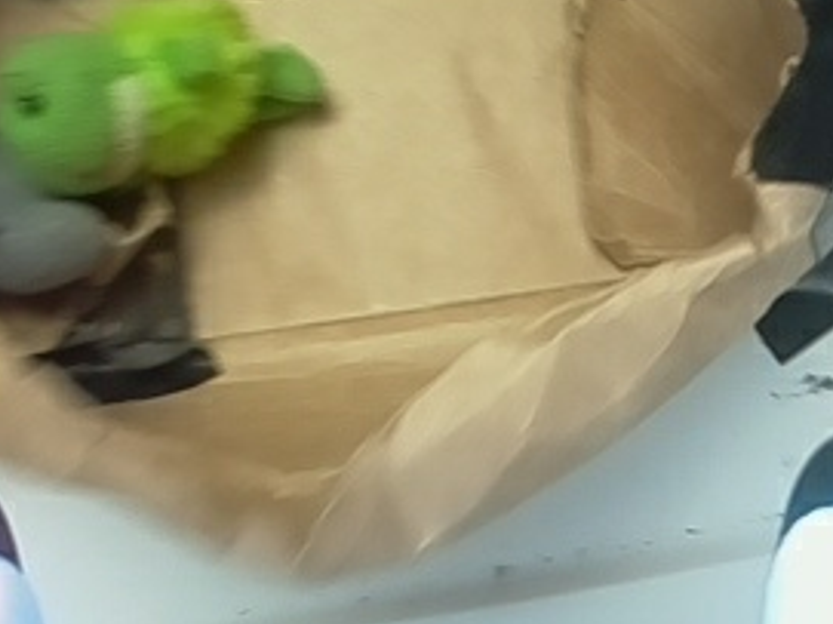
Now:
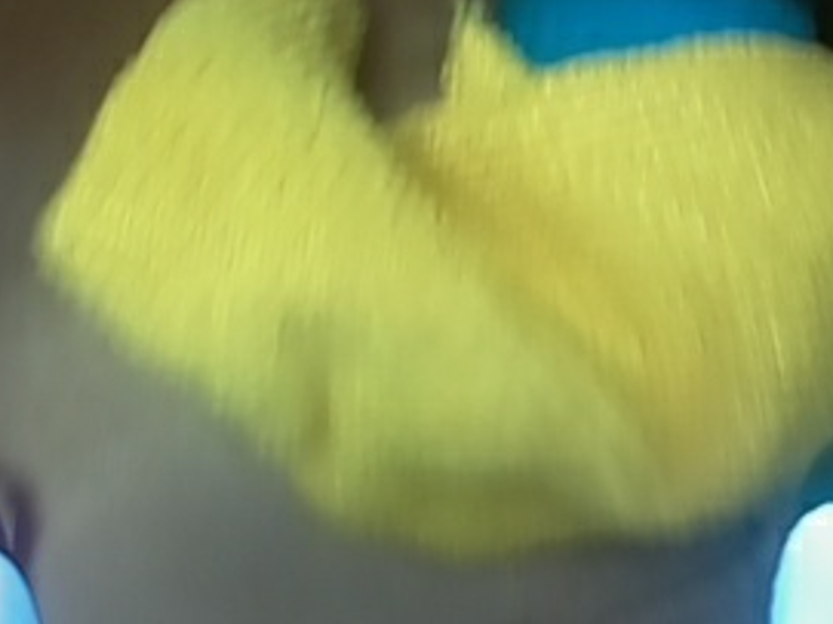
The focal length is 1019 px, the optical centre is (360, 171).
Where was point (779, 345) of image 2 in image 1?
out of view
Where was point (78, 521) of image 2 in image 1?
out of view
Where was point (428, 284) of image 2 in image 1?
out of view
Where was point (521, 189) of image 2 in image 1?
out of view
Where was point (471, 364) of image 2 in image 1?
out of view
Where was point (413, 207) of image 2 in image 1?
out of view
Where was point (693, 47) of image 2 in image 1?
out of view
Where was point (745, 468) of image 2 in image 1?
out of view
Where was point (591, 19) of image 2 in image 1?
out of view
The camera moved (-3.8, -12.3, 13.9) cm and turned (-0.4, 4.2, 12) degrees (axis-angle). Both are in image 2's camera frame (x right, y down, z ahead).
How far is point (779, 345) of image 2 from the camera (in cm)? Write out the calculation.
Same point in image 1: out of view, so can't triangulate
Depth ~ 10.0 cm
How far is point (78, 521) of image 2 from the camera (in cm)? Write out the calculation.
Same point in image 1: out of view, so can't triangulate
Depth ~ 14.0 cm
